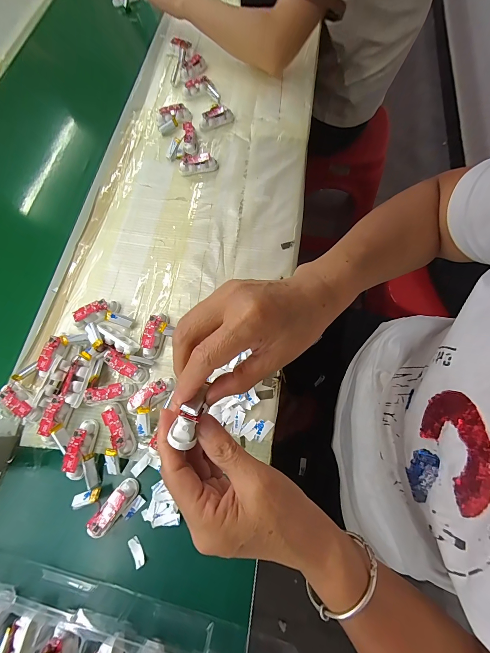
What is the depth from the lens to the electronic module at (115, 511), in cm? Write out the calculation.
Edge pixels: (136, 480), (90, 537)
Actual span parallel to the image plane ≈ 7.7 cm
Apparent span = √((136 - 90)² + (537 - 480)²) = 73 px
Focal length ≈ 280 px
Distance = focal length · actual span / apparent span = 280 · 7.7 / 73 = 29.5 cm
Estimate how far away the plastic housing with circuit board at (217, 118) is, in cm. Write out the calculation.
Edge pixels: (199, 126), (233, 114)
Actual span parallel to the image plane ≈ 6.2 cm
Apparent span = √((233 - 199)² + (126 - 114)²) = 36 px
Distance = focal length · actual span / apparent span = 280 · 6.2 / 36 = 48.2 cm
